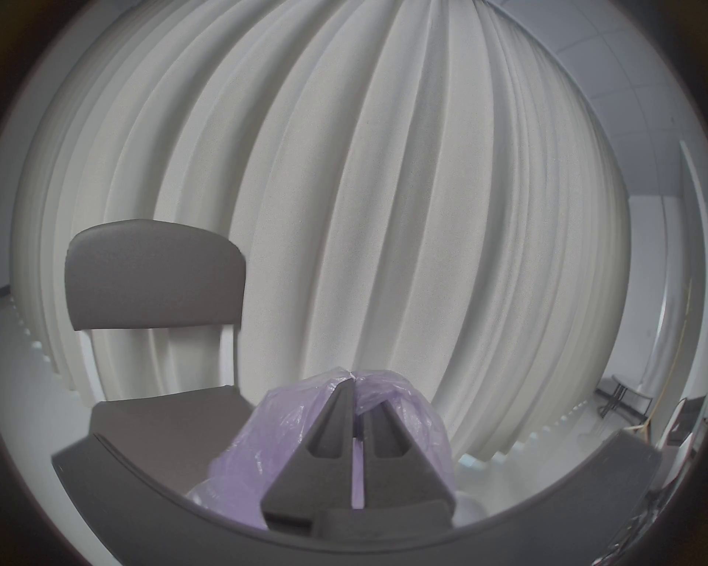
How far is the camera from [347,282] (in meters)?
0.362

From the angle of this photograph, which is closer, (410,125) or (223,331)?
(410,125)

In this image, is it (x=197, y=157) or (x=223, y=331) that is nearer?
(x=197, y=157)

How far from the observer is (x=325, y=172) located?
1.170 feet

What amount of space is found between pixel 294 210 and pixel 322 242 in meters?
0.087

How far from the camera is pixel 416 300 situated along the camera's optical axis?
421 mm

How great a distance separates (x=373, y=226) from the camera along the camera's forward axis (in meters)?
0.333

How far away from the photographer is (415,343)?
41.4cm

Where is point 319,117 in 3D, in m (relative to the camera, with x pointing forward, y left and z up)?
(0.317, 0.070, 0.350)

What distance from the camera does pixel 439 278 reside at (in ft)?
1.299

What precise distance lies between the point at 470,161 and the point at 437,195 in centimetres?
11.3

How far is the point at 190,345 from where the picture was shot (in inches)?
14.63

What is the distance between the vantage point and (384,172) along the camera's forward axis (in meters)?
0.324

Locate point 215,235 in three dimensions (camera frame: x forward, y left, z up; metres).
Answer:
(0.358, 0.303, 0.107)

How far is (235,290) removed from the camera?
37.8cm

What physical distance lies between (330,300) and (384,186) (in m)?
0.246

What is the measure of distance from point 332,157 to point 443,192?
0.840 feet

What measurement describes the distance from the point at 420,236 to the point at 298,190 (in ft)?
0.906

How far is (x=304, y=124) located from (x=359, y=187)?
0.181 meters

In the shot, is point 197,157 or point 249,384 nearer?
point 197,157

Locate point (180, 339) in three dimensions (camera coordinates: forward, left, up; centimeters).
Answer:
(35.3, 42.1, -13.5)
